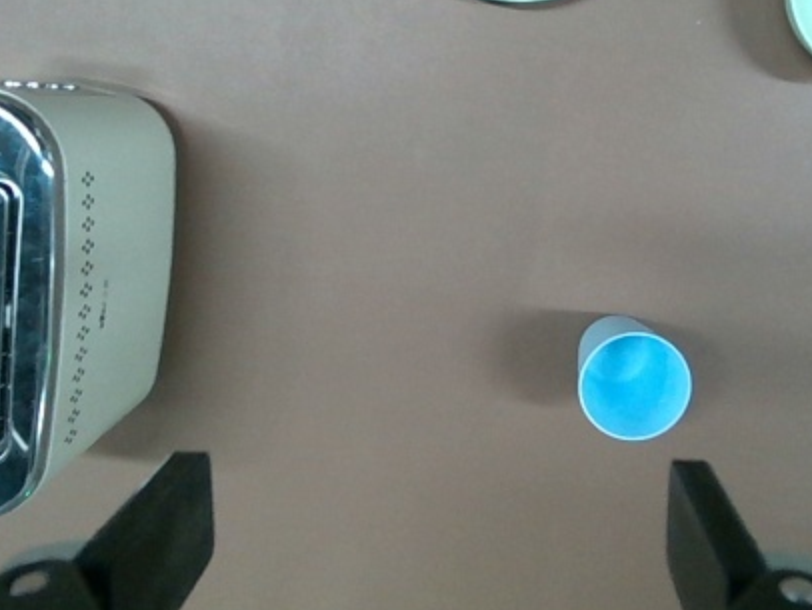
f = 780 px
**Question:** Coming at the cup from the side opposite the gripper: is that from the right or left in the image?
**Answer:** Right

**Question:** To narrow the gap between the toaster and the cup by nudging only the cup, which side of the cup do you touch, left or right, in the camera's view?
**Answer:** Right

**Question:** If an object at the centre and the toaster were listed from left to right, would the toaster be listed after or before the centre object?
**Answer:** Before

